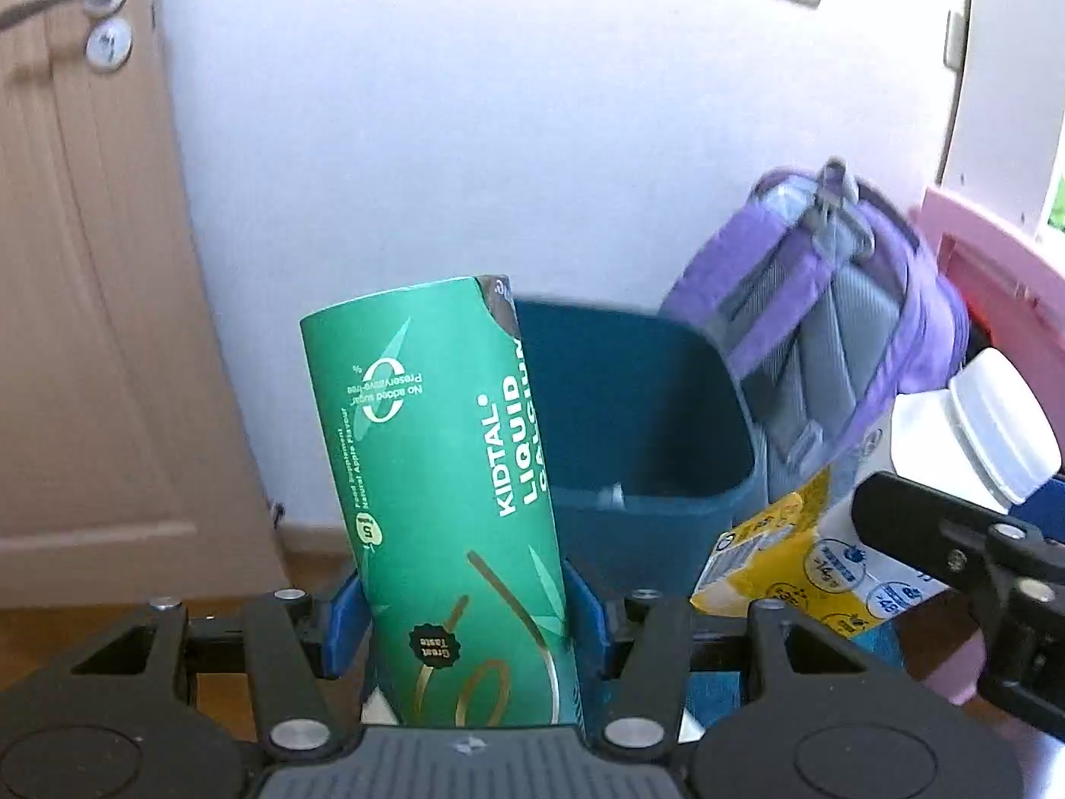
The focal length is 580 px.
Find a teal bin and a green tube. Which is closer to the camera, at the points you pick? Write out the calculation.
Teal bin: pixel (654, 461), depth ~ 54.3 cm
Green tube: pixel (421, 382), depth ~ 10.6 cm
Depths: 10.6 < 54.3
Answer: green tube
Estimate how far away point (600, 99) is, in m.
0.55
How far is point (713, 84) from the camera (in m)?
0.52
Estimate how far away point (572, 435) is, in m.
0.55
